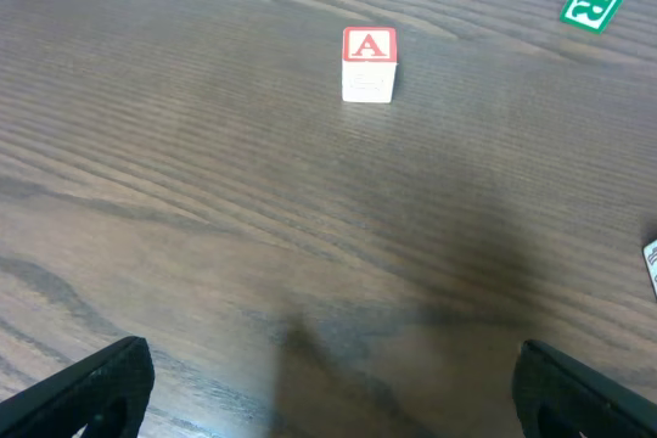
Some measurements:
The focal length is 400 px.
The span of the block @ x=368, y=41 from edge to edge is 2.9 centimetres.
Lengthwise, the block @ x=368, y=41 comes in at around 4.1 centimetres.
